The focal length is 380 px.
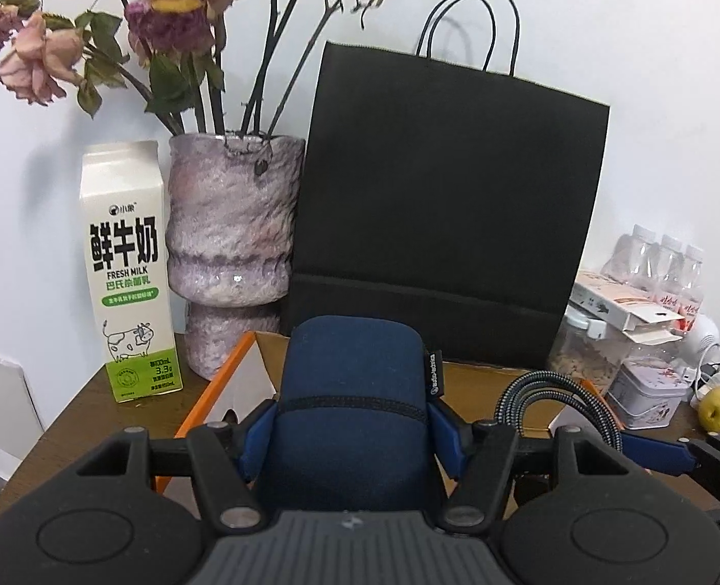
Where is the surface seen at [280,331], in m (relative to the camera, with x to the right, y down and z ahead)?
(-0.075, 0.036, 0.351)

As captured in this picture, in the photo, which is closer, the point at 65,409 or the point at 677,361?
the point at 65,409

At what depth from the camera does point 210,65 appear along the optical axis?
0.766 ft

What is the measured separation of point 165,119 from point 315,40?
181mm

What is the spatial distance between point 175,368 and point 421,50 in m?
0.412

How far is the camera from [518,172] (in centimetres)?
28.6

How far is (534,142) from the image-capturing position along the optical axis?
27.6 centimetres

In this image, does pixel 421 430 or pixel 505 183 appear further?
pixel 505 183

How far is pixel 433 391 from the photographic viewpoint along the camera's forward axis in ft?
0.485

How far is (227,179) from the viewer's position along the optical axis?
10.96 inches

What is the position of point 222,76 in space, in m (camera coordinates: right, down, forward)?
(-0.105, -0.168, 0.247)

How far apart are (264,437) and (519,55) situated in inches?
17.46

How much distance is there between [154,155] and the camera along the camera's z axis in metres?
0.278

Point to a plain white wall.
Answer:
[662, 73]

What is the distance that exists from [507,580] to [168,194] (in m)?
0.344

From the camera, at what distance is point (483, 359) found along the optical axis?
343 millimetres

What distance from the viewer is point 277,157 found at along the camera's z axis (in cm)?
29.0

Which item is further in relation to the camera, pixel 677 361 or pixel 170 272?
pixel 677 361
